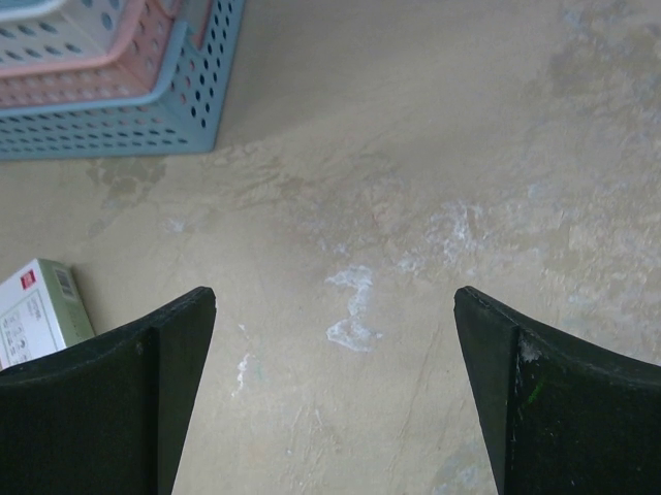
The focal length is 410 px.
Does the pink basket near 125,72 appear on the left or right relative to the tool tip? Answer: Left.
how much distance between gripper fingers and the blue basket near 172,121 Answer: Approx. 21 centimeters.
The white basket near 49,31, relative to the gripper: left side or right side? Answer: Left.
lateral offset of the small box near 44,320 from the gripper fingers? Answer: Left by 21 centimeters.
